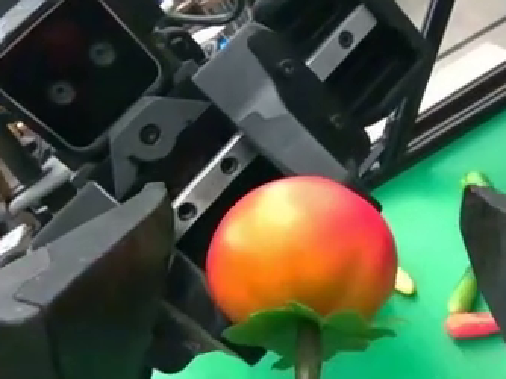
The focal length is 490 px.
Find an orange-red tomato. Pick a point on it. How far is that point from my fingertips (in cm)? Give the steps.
Where the fingertips would meet: pixel (321, 205), depth ≈ 11.0 cm
Orange-red tomato: pixel (303, 244), depth ≈ 8.1 cm
Ahead = object depth - fingertip depth = 8.1 - 11.0 = -2.9 cm
Right of the fingertips ≈ -0.5 cm
Down from the fingertips ≈ 0.1 cm
Total distance = √(ahead² + right² + down²) = √((-2.9)² + (-0.5)² + 0.1²) = 2.9 cm
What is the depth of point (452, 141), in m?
0.567
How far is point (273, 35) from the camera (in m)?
0.153
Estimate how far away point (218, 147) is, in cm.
16.6
